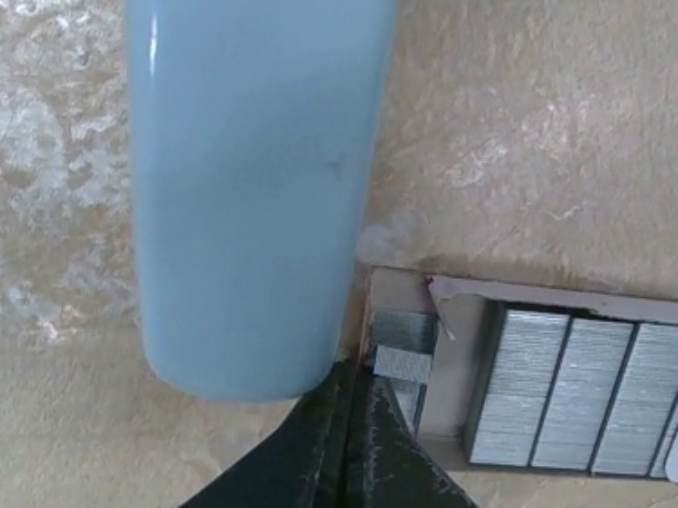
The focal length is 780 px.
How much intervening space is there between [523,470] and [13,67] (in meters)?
0.12

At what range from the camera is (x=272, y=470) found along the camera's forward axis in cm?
9.3

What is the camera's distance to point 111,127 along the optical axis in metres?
0.13

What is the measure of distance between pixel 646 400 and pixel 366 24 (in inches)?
4.05

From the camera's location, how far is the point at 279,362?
107mm

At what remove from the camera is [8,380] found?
0.507 ft

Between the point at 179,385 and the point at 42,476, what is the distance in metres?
0.07

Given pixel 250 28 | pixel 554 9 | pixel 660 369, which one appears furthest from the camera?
pixel 660 369

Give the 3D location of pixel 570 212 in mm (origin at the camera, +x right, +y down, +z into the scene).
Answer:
(43, -8, 140)

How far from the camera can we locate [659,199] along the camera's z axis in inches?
5.46

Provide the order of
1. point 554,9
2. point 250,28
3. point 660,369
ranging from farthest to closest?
point 660,369, point 554,9, point 250,28

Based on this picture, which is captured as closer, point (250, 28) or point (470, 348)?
point (250, 28)

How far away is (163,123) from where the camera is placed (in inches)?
3.37

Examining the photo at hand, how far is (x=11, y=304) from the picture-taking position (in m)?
0.15

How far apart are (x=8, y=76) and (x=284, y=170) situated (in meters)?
0.06

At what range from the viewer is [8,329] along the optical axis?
0.491ft

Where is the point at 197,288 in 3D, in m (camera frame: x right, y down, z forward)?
(-0.017, 0.004, 0.099)

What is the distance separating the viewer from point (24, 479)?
0.17 m

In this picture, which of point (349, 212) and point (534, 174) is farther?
point (534, 174)

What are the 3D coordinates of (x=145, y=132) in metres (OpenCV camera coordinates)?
(-0.021, -0.013, 0.087)

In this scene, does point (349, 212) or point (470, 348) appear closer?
point (349, 212)

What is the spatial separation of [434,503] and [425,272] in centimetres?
6.7

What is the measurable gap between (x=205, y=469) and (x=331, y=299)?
3.12 inches
